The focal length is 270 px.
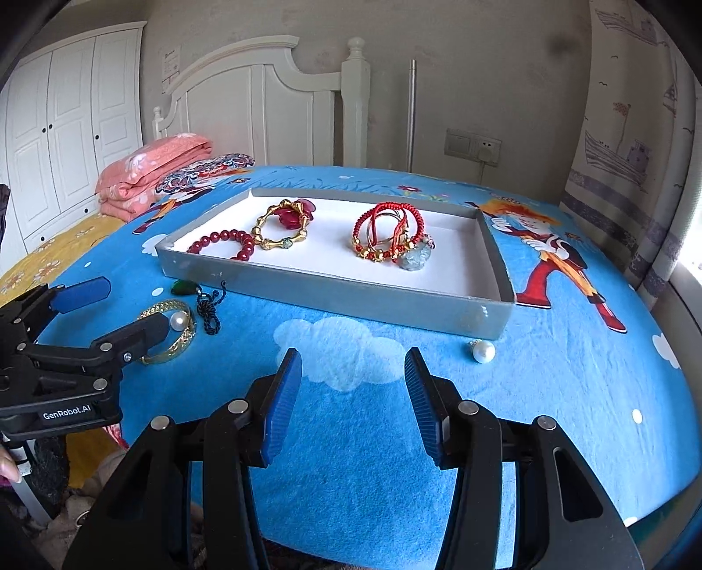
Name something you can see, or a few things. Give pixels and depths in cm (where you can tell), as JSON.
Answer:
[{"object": "dark cord", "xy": [184, 287]}, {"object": "red bead bracelet", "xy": [228, 244]}, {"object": "grey tray", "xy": [316, 290], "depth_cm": 17.1}, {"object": "gold bamboo bangle", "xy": [281, 228]}, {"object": "loose pearl", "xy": [483, 351], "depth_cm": 14.3}]

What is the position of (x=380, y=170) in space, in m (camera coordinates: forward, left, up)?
(0.525, -0.057, 0.250)

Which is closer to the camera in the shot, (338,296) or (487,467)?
(487,467)

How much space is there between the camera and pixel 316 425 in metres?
0.12

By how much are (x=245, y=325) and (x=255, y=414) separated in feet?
0.35

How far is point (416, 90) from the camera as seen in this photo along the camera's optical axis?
2.153 ft

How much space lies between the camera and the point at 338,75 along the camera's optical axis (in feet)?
2.24

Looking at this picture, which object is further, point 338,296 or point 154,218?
point 154,218

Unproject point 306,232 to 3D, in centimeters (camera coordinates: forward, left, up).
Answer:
(26.0, 4.5, 5.7)

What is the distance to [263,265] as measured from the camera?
171 mm

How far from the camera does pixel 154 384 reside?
0.415ft

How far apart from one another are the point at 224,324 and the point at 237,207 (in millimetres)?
195

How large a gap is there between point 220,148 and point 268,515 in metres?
1.40

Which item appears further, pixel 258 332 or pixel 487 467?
pixel 258 332

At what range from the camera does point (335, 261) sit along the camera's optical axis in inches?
9.16

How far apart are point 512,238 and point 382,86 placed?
725mm

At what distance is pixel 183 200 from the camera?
0.41 metres

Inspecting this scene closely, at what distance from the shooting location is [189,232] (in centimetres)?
23.9
